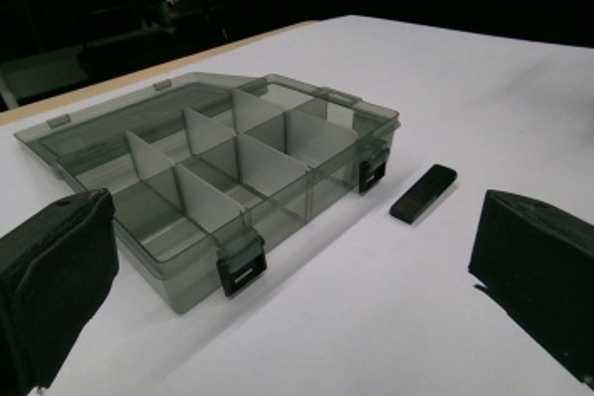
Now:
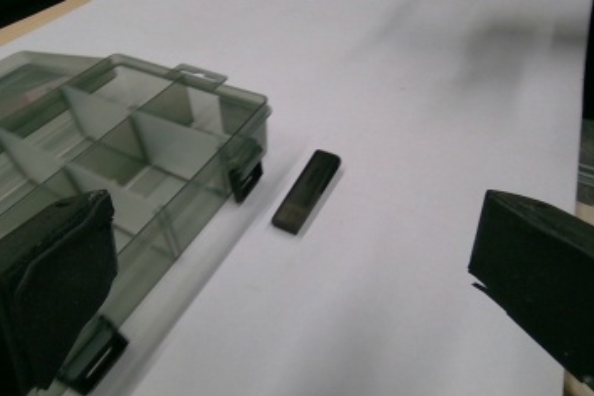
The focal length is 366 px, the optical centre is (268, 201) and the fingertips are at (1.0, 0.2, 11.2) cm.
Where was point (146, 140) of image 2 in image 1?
[292, 133]
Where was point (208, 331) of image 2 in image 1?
[330, 277]
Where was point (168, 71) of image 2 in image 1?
[315, 89]
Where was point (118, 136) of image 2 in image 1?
[267, 130]
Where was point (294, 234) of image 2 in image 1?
[409, 223]
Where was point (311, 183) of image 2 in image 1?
[428, 187]
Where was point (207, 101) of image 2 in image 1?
[343, 114]
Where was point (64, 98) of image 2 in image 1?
[231, 99]
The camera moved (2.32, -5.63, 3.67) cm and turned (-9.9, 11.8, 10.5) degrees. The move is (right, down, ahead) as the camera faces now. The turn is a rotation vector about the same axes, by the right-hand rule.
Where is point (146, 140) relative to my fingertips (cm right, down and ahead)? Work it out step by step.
Match in image 1: (292, 133)
Lens distortion: small
With the camera's turn undone = (292, 133) rotated by (9.9, -11.8, -10.5) degrees = (196, 67)
Parallax in y = 67 - 140 = -73 px
Pixels from centre = 67 - 201 = -134 px
Depth = (focal length · move down - pixels from centre · move ahead) / parallax = (366 · (-5.63) - (-134) · 3.67) / (-73) = (-2060.58 - (-491.78)) / (-73) = -1568.8 / (-73) = 21.5 cm
Right of the camera = (x - centre x) · depth / focal length = (146 - 268) · 21.5 / 366 = -7.2 cm
Down from the camera = (y - centre y) · depth / focal length = (140 - 201) · 21.5 / 366 = -3.6 cm
Offset = (right, down, depth) - fingertips = (-7.2, -3.6, 21.5) - (1.0, 0.2, 11.2) = (-8.2, -3.8, 10.3) cm
If I closed now, would that point be between the fingertips? no
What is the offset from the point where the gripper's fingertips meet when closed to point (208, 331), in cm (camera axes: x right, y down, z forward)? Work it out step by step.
Match in image 1: (330, 277)
Lens distortion: small
With the camera's turn undone = (330, 277) rotated by (9.9, -11.8, -10.5) degrees = (260, 207)
Parallax in y = 207 - 331 = -124 px
Pixels from centre = 207 - 201 = 6 px
Depth = (focal length · move down - pixels from centre · move ahead) / parallax = (366 · (-5.63) - 6 · 3.67) / (-124) = (-2060.58 - 22.02) / (-124) = -2082.6 / (-124) = 16.8 cm
Right of the camera = (x - centre x) · depth / focal length = (208 - 268) · 16.8 / 366 = -2.8 cm
Down from the camera = (y - centre y) · depth / focal length = (331 - 201) · 16.8 / 366 = 6.0 cm
Offset = (right, down, depth) - fingertips = (-2.8, 6.0, 16.8) - (1.0, 0.2, 11.2) = (-3.8, 5.8, 5.6) cm
If I closed now, would that point be between the fingertips? no
